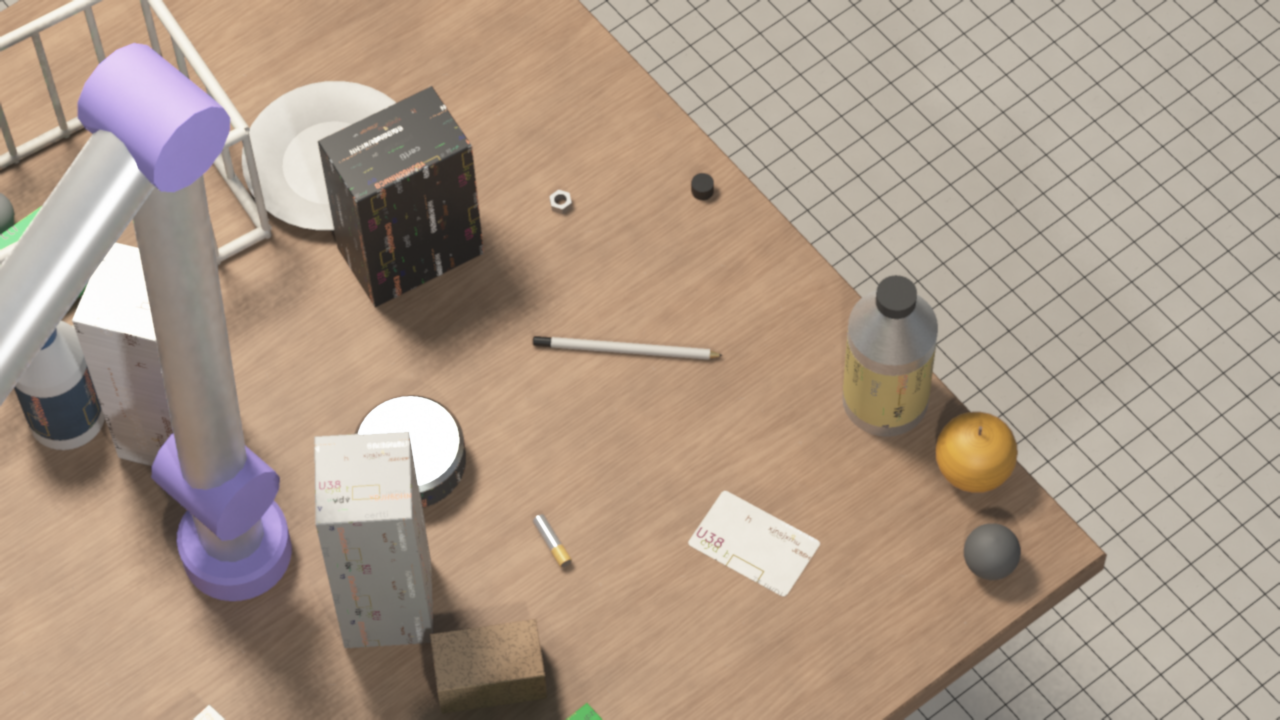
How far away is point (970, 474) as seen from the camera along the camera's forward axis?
2396 mm

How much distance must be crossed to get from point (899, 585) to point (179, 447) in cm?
55.1

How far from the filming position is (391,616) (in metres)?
2.336

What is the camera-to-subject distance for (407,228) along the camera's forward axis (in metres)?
2.455

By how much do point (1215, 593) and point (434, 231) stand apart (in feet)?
3.400

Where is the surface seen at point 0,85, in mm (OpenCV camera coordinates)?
(-527, -226, 2634)

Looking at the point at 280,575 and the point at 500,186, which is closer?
the point at 280,575

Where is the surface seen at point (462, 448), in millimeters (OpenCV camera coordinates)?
(-135, 67, 2425)

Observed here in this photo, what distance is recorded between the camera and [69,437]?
2.451 metres

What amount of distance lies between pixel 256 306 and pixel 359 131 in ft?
0.633

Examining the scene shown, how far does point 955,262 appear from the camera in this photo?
3333mm

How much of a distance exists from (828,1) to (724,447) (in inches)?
45.17

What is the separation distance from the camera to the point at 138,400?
2.362m

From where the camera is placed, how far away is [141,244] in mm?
2029

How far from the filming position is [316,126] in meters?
2.605

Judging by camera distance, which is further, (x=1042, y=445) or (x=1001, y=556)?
(x=1042, y=445)

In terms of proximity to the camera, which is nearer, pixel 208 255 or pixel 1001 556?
pixel 208 255
